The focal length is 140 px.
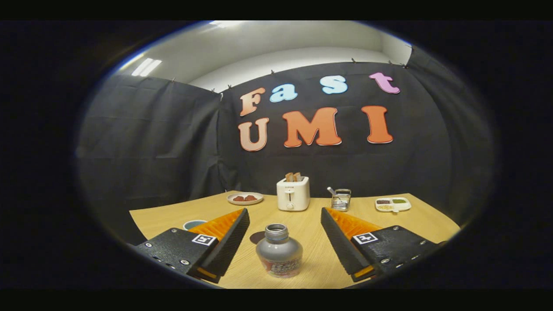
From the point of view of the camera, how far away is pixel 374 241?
0.184 feet

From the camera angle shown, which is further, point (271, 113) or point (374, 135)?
point (271, 113)

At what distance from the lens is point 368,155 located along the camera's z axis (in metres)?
0.70

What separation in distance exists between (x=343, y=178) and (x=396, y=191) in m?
0.37

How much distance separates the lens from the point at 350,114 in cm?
74.4

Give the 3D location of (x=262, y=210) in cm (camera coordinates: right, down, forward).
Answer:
(-6.7, 28.8, 61.0)

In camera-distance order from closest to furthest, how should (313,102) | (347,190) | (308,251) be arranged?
(308,251) → (347,190) → (313,102)

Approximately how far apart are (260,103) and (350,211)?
99.1 centimetres

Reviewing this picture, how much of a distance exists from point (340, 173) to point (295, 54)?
1208mm

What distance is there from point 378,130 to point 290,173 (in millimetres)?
582

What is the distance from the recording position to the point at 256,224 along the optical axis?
1.522 feet

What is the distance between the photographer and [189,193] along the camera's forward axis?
881mm

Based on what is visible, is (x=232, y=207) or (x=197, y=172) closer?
(x=232, y=207)

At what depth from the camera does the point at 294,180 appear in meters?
0.66

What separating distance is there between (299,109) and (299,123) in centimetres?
11.1

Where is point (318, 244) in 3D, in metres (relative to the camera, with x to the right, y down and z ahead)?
(0.107, 0.263, 0.292)

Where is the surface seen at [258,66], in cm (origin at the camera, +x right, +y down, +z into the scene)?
(-18.2, -98.4, 113.1)

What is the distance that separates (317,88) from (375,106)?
1.291 feet

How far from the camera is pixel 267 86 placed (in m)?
1.00

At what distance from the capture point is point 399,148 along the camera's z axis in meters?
0.61

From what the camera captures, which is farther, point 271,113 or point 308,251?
point 271,113

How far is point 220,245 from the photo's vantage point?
6.9 centimetres

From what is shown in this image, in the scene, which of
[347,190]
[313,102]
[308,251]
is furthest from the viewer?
[313,102]
